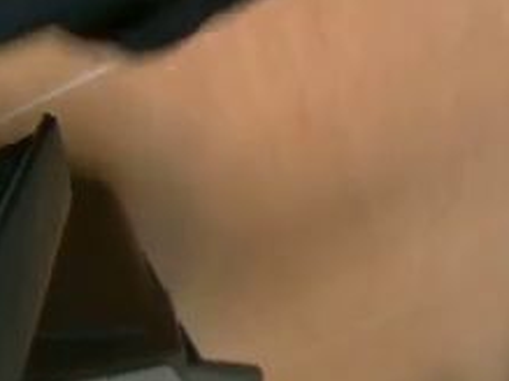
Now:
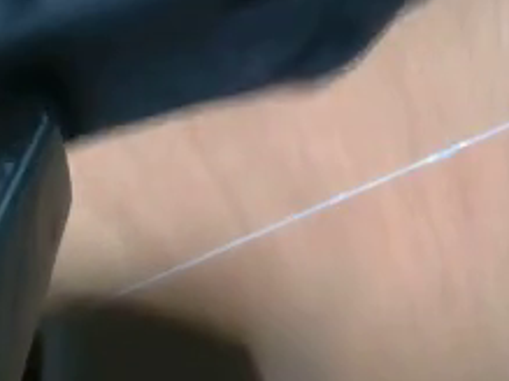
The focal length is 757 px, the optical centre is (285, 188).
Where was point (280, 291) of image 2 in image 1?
[135, 123]
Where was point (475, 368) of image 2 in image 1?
[329, 182]
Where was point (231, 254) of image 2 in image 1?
[81, 90]
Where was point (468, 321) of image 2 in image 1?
[322, 140]
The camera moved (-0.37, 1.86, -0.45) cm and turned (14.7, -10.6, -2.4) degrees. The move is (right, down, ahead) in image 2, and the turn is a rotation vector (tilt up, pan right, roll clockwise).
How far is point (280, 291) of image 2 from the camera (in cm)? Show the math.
Match in image 1: (135, 123)
Lens distortion: small
Without the rotation = (135, 123) rotated by (-14.7, 10.6, 2.4) degrees = (276, 315)
Disparity in y = 315 - 291 = 24 px
Pixels from centre = 315 - 188 = 127 px
Depth = (focal length * move down - pixels from centre * move ahead) / disparity = (757 * 1.86 - 127 * (-0.45)) / 24 = (1408.02 - (-57.15)) / 24 = 1465.17 / 24 = 61.0 cm
